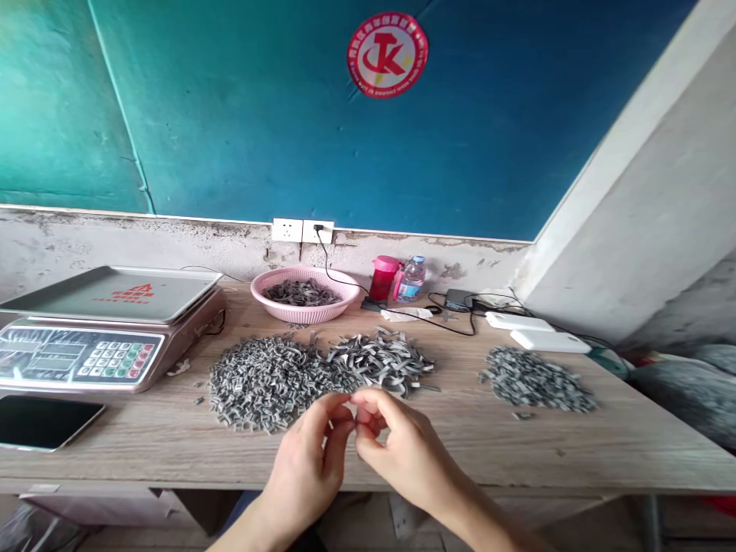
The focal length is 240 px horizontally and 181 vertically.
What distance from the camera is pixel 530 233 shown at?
2.699ft

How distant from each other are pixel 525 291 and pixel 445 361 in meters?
0.476

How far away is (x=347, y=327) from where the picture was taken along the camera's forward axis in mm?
614

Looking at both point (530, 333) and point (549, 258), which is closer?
point (530, 333)

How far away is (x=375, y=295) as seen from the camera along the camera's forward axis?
30.56 inches

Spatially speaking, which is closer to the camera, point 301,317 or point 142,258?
point 301,317

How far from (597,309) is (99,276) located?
149.6cm

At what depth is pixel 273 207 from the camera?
25.04 inches

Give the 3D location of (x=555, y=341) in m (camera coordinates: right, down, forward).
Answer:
(0.452, 0.214, 0.684)

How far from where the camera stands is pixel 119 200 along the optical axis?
0.552 metres

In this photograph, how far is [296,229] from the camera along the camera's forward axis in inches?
26.96

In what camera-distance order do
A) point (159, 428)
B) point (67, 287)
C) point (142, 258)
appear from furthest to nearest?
point (142, 258) → point (67, 287) → point (159, 428)

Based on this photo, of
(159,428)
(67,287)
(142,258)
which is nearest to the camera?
(159,428)

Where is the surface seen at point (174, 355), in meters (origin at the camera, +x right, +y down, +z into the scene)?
(-0.356, 0.195, 0.393)

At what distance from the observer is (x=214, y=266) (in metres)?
0.717

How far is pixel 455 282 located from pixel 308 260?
51.8 centimetres

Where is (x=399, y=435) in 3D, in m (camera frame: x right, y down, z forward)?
(0.025, 0.185, 0.220)

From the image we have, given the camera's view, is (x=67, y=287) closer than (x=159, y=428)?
No

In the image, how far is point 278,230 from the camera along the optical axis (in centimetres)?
68.1

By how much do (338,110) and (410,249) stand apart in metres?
0.494

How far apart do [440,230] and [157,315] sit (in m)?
0.764

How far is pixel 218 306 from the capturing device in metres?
0.551

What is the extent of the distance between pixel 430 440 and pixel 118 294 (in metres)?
0.646
